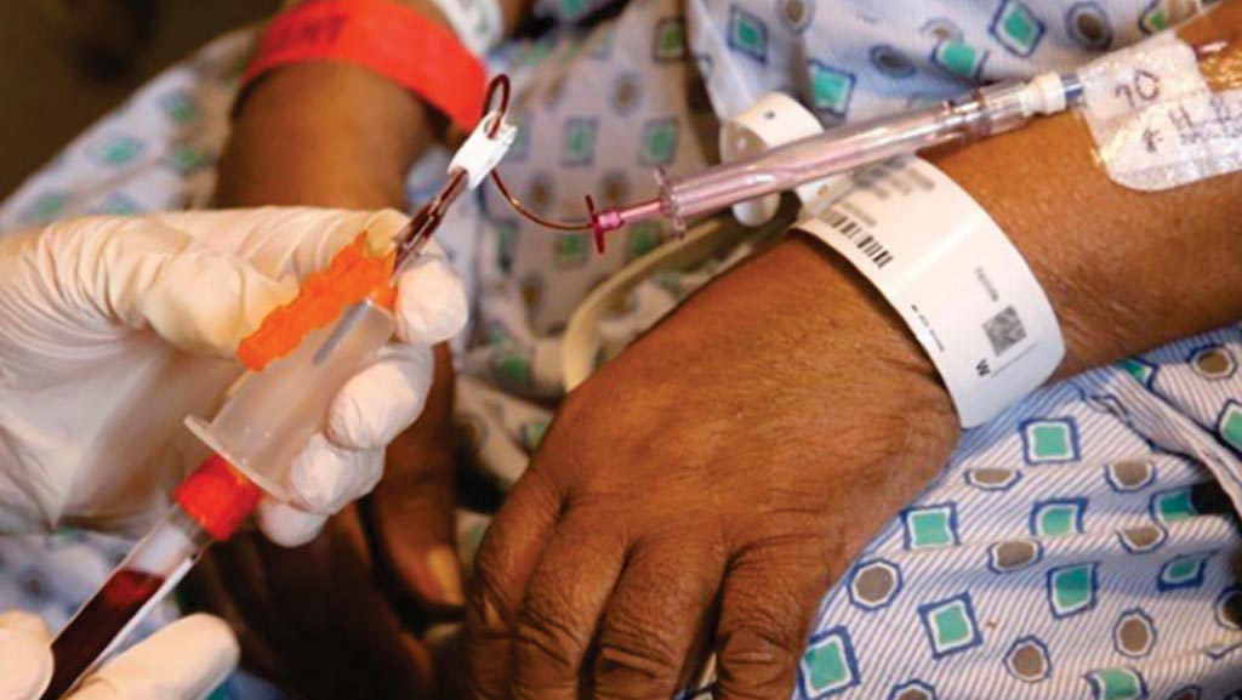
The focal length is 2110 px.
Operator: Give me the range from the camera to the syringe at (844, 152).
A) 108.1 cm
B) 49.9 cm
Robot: B
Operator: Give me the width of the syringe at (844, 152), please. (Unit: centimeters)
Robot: 1.0 cm
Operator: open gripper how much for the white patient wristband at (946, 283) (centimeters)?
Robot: 3.0 cm
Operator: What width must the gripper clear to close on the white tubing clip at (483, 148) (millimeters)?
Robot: 8 mm
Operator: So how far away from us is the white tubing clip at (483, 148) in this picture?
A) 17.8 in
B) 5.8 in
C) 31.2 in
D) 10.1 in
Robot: A
